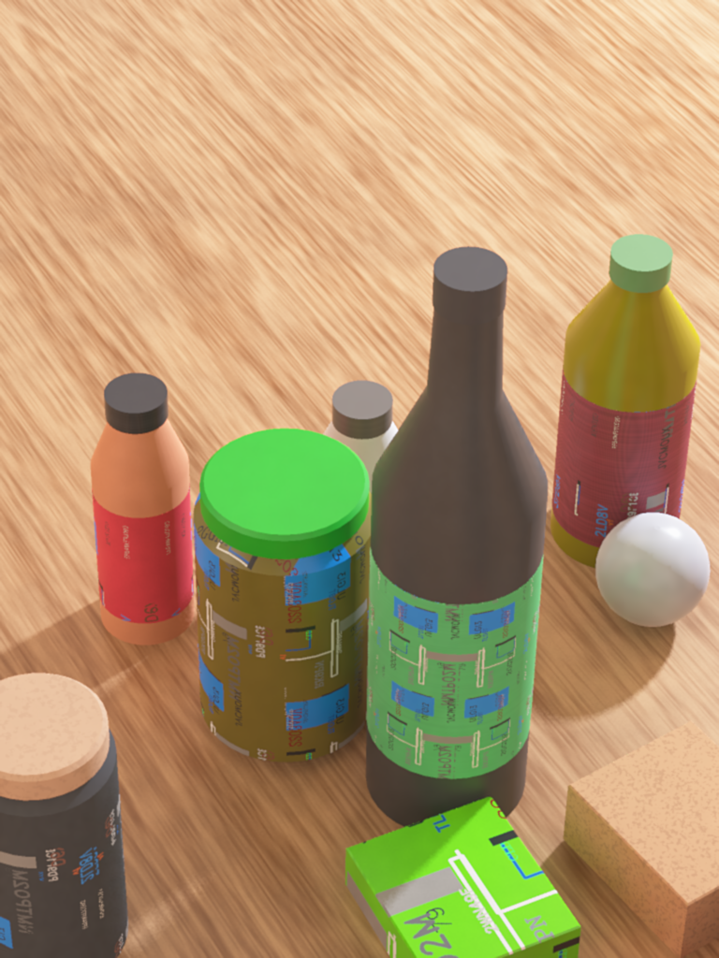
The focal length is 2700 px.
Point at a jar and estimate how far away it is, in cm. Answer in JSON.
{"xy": [283, 593], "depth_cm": 120.9}
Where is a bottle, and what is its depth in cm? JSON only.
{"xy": [623, 401], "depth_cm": 131.8}
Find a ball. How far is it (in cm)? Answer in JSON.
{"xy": [652, 570], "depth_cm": 132.4}
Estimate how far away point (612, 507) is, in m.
1.364
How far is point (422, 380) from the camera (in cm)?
150.7
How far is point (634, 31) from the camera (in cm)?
178.2
